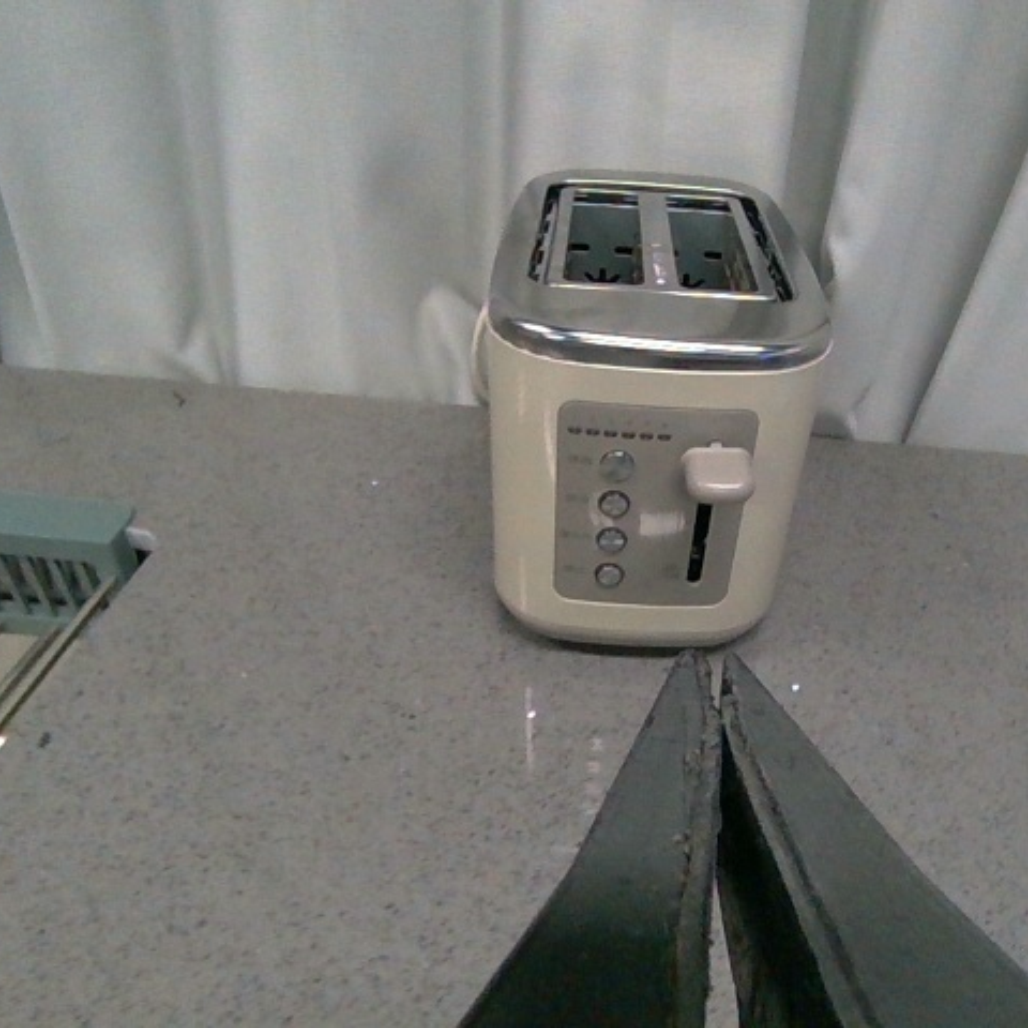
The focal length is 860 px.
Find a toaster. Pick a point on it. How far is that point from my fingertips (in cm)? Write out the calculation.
Where the fingertips would meet: pixel (705, 681), depth ≈ 10.2 cm
Toaster: pixel (654, 341), depth ≈ 33.6 cm
Forward = object depth − fingertip depth = 33.6 − 10.2 = 23.4 cm
Right of the fingertips ≈ 0.4 cm
Down from the fingertips ≈ -9.1 cm
Total distance = √(forward² + right² + down²) = √(23.4² + 0.4² + (-9.1)²) = 25.1 cm
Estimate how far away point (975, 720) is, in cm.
43.2
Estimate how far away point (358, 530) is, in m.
0.529
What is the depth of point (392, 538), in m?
0.524
